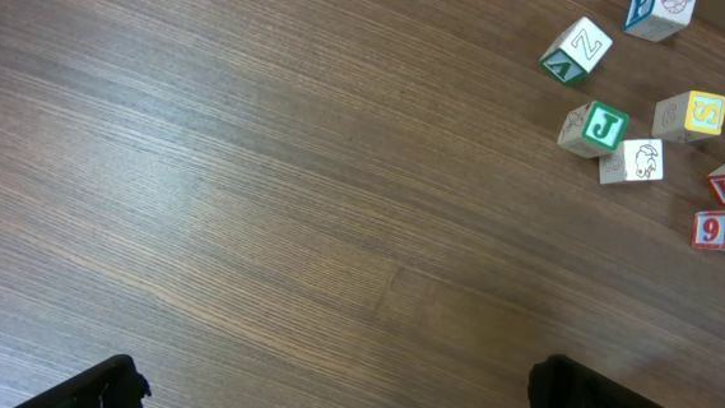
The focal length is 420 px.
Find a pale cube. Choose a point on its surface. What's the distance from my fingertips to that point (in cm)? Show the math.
Where the fingertips would meet: pixel (338, 377), depth ≈ 9.5 cm
Pale cube: pixel (580, 46), depth ≈ 30.4 cm
Forward = object depth - fingertip depth = 30.4 - 9.5 = 20.9 cm
Right of the fingertips ≈ 17.8 cm
Down from the fingertips ≈ -17.0 cm
Straight-line distance = sqrt(forward^2 + right^2 + down^2) = sqrt(20.9^2 + 17.8^2 + (-17.0)^2) = 32.3 cm
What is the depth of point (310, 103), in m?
0.319
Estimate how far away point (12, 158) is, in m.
0.302
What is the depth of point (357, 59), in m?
0.322
